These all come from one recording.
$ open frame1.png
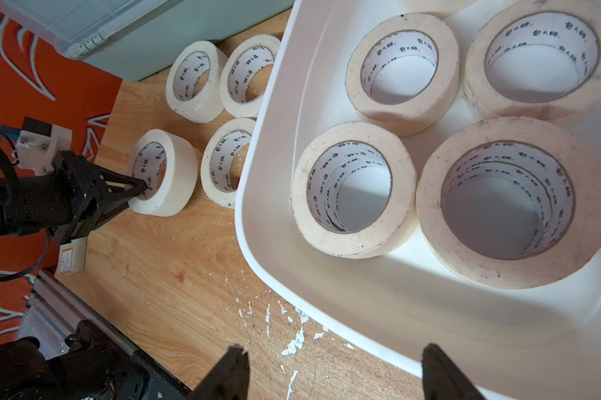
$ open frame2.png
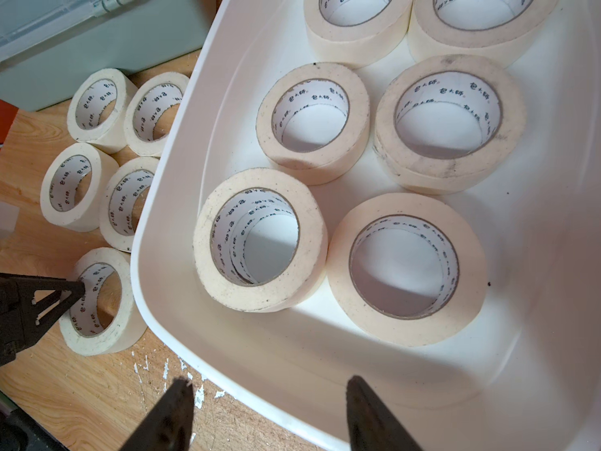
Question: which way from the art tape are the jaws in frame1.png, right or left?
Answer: right

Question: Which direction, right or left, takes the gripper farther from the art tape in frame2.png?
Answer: left

